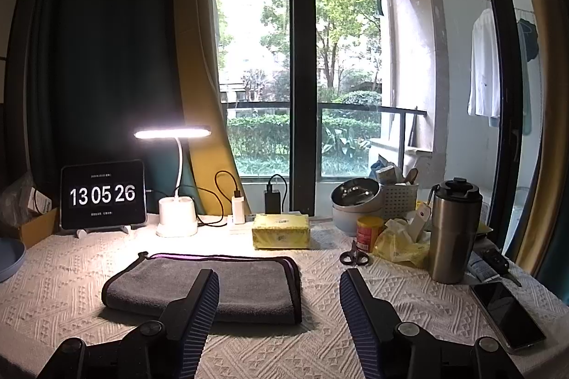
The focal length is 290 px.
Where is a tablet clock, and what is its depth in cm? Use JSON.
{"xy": [103, 195], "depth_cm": 65.1}
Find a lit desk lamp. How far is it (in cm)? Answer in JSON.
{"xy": [177, 216], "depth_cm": 67.9}
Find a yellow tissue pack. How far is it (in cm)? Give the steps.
Location: (281, 232)
Edge pixels: (251, 231), (310, 231)
Size in pixels = 310 − 251 = 59 px
Actual size ≈ 12.1 cm
Depth = focal length × actual size / size in pixels = 290 × 12.1 / 59 = 59.5 cm
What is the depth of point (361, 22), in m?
2.180
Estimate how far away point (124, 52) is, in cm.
60.3
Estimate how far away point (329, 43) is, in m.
2.262
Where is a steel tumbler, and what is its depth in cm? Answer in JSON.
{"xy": [454, 230], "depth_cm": 39.2}
